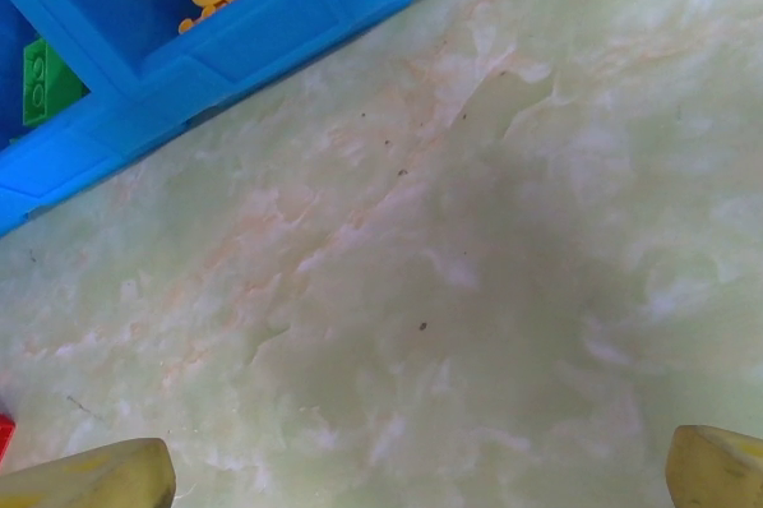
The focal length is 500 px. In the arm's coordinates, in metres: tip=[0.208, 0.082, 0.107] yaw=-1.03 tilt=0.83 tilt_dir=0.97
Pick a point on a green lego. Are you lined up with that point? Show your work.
Green lego: pixel (52, 88)
Spot straight below the gripper: (533, 436)
Gap right in the image ≈ -0.246 m
Gap up in the image ≈ 0.194 m
Image right, in the arm's axes = (cos(yaw), sin(yaw)) = (cos(-1.03), sin(-1.03)) = (0.515, -0.857)
Image up, in the arm's axes = (-sin(yaw), cos(yaw)) = (0.857, 0.515)
Move = gap right × image right + gap up × image up = -0.246 × (0.515, -0.857) + 0.194 × (0.857, 0.515) = (0.040, 0.311) m
Target = tip + move = (0.208, 0.082) + (0.040, 0.311) = (0.248, 0.393) m
Distance to move = √(0.040² + 0.311²) = 0.314 m
Lined up (within 0.02 m)? 0.314 ≥ 0.02, so no
